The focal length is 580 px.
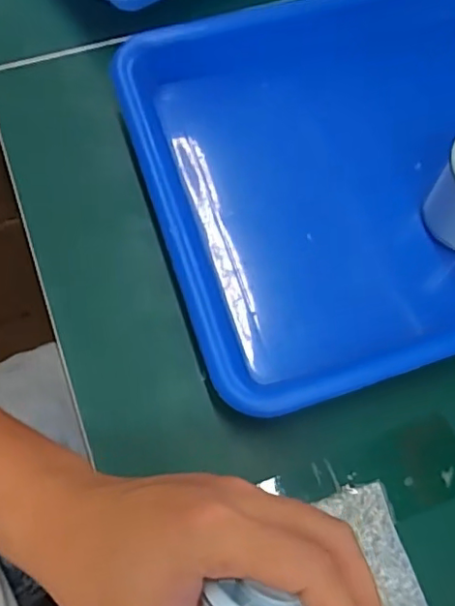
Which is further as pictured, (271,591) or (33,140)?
(33,140)

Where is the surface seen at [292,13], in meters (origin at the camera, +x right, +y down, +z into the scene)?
(0.043, -0.190, 0.392)

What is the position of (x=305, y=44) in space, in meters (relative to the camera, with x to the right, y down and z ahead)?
(0.053, -0.176, 0.404)

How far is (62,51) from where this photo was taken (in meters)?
0.400

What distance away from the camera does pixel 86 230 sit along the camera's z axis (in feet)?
1.206

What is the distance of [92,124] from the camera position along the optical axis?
0.388 meters

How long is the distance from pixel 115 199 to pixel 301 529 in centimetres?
23.8

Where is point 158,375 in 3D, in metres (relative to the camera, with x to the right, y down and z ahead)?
(-0.039, 0.041, 0.328)

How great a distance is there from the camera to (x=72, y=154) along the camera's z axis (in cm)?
38.2

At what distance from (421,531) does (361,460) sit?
0.153ft

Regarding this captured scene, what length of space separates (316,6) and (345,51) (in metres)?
0.037

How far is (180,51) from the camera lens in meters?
0.380

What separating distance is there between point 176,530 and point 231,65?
11.98 inches

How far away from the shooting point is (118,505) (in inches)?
9.12

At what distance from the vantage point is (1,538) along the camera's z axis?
250 millimetres

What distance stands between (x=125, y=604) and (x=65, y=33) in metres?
0.351

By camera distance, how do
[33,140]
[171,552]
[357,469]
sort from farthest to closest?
[33,140], [357,469], [171,552]

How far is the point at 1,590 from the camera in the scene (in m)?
0.361

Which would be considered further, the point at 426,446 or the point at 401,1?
the point at 401,1

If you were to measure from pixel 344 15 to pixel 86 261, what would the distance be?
0.239m

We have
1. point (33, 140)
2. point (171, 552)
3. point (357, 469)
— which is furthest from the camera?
point (33, 140)

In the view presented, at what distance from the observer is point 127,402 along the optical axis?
12.76 inches

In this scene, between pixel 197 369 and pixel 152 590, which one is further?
pixel 197 369
